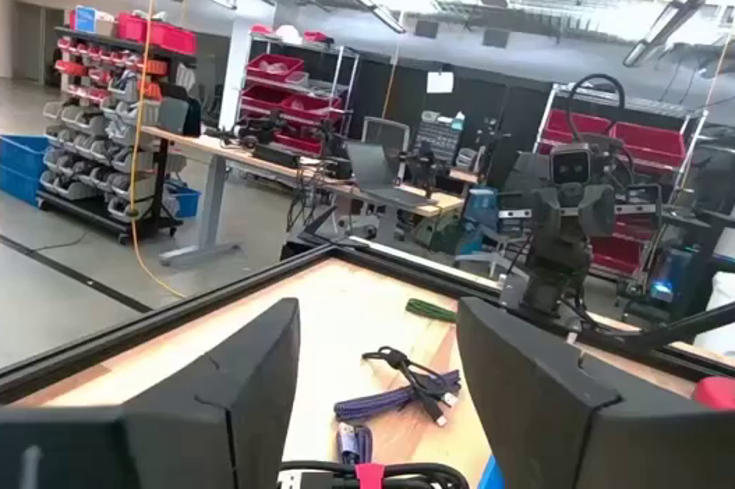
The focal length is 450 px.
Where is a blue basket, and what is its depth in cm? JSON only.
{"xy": [20, 149], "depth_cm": 334.7}
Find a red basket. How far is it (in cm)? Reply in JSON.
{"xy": [292, 63], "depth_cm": 510.1}
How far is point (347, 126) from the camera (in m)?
5.089
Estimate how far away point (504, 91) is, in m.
4.573
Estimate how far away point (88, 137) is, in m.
3.129
